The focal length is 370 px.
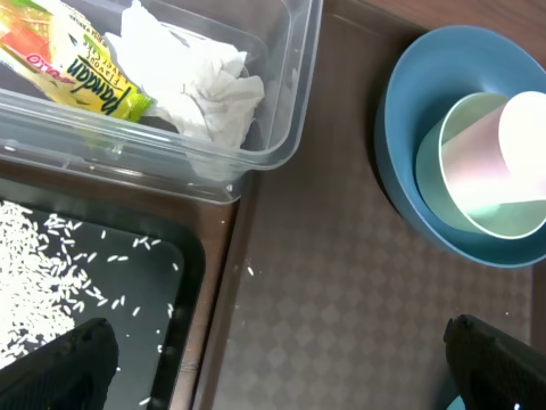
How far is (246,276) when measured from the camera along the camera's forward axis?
0.865 feet

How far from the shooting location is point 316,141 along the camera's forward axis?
30.1cm

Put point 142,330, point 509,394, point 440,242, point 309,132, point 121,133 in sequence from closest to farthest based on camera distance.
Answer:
point 509,394 < point 121,133 < point 142,330 < point 440,242 < point 309,132

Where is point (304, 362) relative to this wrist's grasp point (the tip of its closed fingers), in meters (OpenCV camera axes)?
(0.022, 0.079, 0.169)

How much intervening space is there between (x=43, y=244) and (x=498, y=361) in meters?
0.248

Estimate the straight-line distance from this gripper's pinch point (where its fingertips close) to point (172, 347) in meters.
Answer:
0.167

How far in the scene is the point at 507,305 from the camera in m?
0.324

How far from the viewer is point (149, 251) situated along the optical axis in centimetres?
24.9

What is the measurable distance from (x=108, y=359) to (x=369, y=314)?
0.755ft

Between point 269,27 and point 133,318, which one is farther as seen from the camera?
point 269,27

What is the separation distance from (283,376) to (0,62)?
275 millimetres

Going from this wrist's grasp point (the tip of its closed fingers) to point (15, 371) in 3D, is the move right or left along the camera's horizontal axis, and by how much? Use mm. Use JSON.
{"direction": "left", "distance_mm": 47}

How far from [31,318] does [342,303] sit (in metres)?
0.208

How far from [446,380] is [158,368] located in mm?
224

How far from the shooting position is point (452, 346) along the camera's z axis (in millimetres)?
90

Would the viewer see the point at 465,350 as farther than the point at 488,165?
No

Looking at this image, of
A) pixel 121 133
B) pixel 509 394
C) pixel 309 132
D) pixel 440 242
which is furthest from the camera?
pixel 309 132

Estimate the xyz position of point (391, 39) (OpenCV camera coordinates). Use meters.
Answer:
(0.112, -0.156, 0.345)

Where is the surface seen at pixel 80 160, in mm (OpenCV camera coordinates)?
(-127, -30, 245)

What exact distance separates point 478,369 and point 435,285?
25.2 centimetres

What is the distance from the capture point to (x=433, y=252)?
1.028ft

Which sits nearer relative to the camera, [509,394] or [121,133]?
[509,394]

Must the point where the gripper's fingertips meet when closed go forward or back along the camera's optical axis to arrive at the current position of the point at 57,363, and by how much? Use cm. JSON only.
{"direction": "back", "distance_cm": 2.3}

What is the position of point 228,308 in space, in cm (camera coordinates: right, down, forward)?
(-3.1, 7.1, 25.6)

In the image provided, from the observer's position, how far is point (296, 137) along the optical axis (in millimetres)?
182

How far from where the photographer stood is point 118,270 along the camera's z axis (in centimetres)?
24.1

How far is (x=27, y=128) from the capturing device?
8.29 inches
